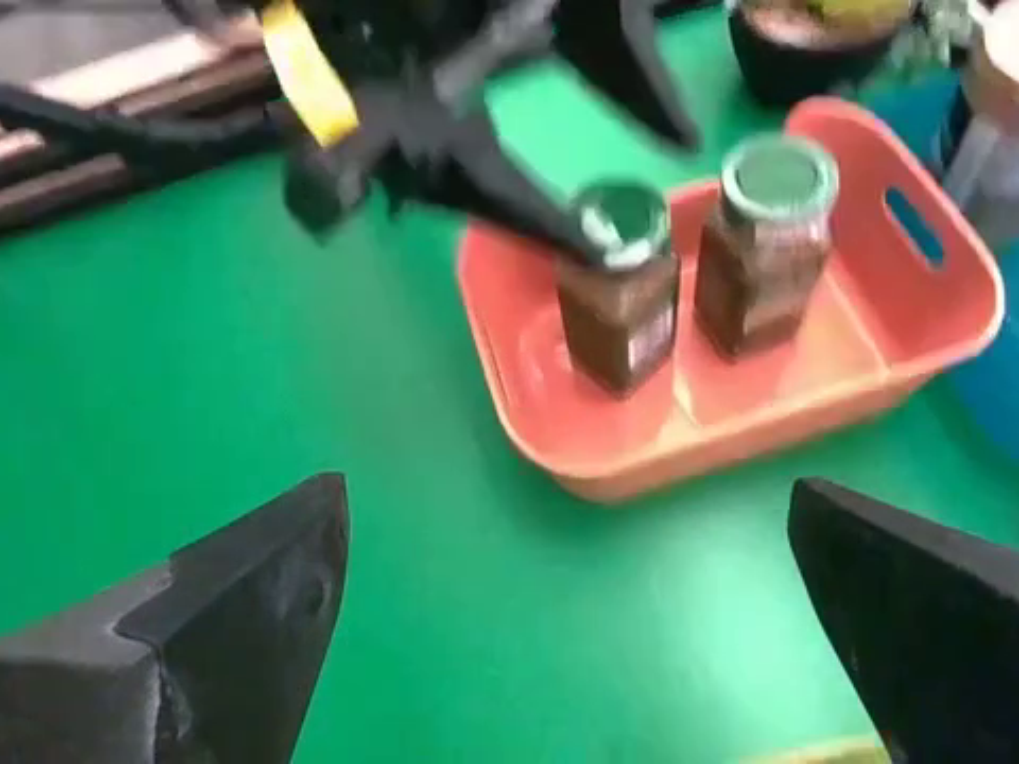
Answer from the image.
the jar at x=767, y=234 measured width: 5.3 cm
camera proximity the pink tray at x=905, y=315 vs the jar at x=767, y=234: The jar
line length the jar at x=767, y=234 to the pink tray at x=905, y=315: 10.3 cm
the jar at x=767, y=234 max extent: 10.3 cm
